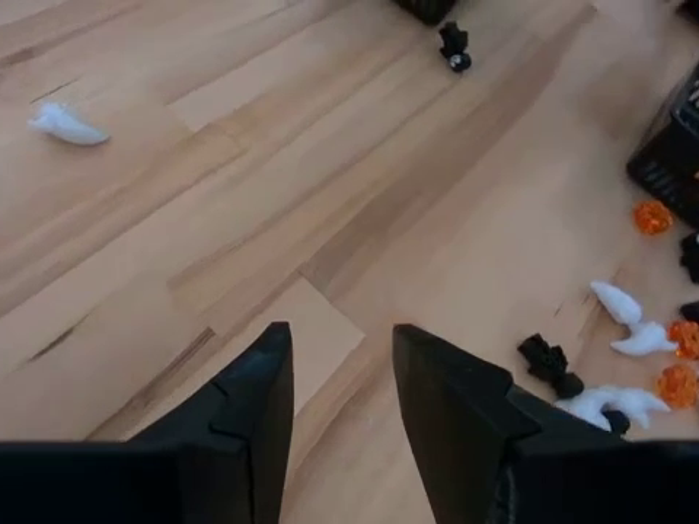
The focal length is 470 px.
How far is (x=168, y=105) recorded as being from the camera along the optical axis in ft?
0.819

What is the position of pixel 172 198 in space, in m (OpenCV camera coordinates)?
(-0.088, -0.031, 0.226)

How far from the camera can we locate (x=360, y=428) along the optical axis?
0.208m

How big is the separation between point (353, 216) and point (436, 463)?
7.30 inches

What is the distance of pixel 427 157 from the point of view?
297mm

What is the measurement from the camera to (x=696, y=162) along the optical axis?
321 millimetres

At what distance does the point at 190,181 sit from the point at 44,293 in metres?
0.086

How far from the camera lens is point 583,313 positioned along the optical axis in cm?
28.2

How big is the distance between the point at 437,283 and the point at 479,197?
0.072 meters

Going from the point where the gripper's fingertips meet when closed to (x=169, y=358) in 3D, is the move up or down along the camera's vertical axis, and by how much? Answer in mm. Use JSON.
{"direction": "down", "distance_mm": 21}

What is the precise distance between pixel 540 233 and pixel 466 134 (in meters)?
0.080

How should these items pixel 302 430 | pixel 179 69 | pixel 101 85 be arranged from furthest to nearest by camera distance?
1. pixel 179 69
2. pixel 101 85
3. pixel 302 430

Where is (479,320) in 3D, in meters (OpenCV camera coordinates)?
(0.068, 0.031, 0.256)

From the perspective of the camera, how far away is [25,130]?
0.215 m

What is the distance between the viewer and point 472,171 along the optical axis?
1.000 ft

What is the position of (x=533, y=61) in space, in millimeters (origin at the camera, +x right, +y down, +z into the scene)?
(144, -157, 384)

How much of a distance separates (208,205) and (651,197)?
12.25 inches

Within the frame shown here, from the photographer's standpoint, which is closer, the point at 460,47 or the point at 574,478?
the point at 574,478

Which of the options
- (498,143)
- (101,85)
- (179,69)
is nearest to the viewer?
(101,85)

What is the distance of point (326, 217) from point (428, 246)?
6.0cm

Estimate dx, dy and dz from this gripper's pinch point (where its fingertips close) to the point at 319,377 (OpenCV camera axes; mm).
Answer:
(-14, 32, 102)

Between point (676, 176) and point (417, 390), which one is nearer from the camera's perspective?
point (417, 390)

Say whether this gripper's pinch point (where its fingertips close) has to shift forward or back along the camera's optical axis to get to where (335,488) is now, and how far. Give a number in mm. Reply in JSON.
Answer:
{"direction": "forward", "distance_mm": 84}

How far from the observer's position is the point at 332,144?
0.276 meters

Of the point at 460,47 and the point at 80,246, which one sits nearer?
the point at 80,246

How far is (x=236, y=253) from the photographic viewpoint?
0.225 metres

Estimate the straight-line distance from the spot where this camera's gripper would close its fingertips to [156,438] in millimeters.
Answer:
59
